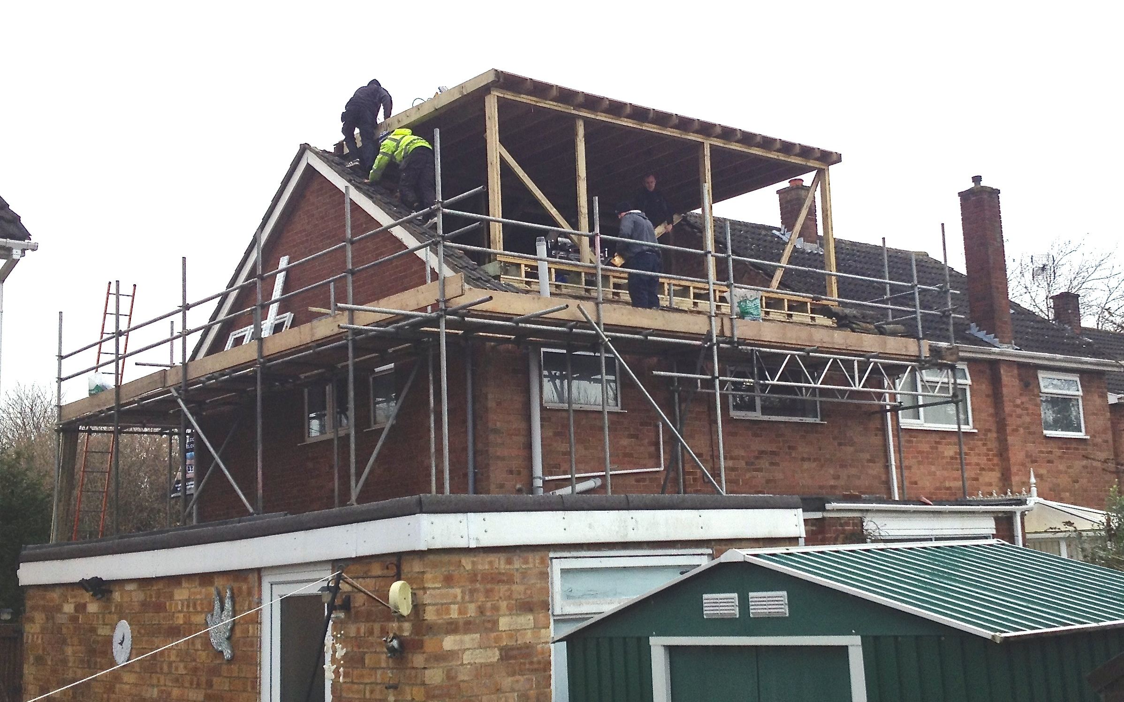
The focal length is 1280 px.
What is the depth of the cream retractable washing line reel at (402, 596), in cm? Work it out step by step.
Endpoints: (401, 579), (401, 617)
Physical size ≈ 30.3 cm
Size in the image = 617 - 579 = 38 px
Distance = focal length · physical size / size in the image = 1280 · 30.3 / 38 = 1020.6 cm
